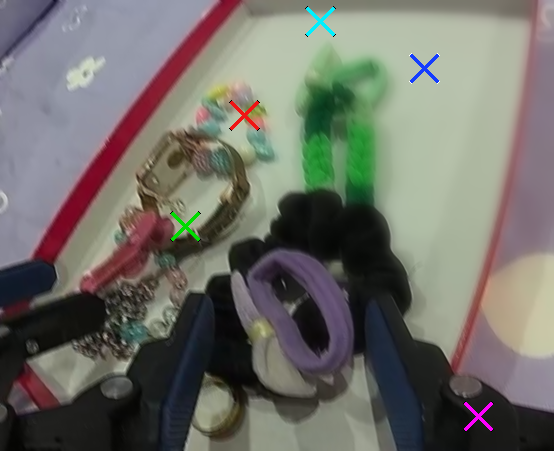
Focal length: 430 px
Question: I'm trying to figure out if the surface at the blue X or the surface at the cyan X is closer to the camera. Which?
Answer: surface at the blue X

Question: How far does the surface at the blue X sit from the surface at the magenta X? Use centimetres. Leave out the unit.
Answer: 18.1

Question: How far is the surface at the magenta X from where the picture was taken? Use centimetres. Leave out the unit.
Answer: 6.8

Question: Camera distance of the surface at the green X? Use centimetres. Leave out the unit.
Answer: 21.2

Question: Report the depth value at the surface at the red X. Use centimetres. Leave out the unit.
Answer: 23.6

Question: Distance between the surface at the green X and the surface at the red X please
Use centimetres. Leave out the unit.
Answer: 7.2

